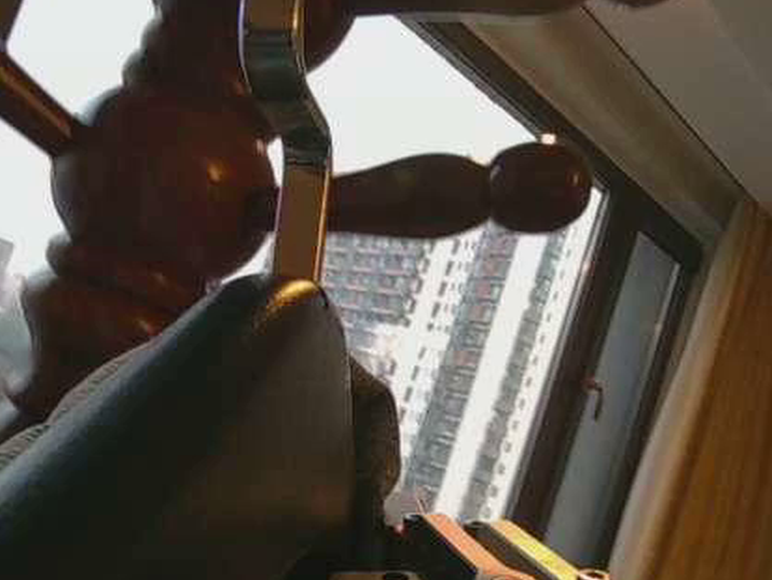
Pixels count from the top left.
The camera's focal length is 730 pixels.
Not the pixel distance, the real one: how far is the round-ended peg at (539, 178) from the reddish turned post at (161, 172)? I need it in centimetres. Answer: They're about 12 cm apart.
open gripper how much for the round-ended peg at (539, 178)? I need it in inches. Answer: 1 in wide.
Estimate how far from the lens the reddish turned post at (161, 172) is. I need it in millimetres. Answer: Around 247 mm.
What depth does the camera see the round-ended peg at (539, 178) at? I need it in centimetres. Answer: The camera is 21 cm from the round-ended peg at (539, 178).
